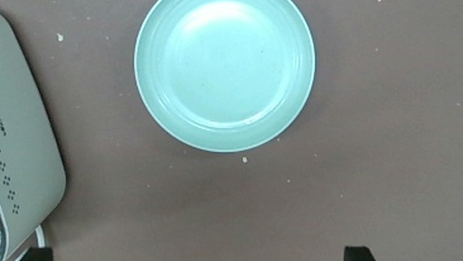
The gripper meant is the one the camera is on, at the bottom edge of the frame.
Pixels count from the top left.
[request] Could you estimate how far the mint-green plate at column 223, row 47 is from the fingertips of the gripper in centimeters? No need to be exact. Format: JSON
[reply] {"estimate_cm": 40}
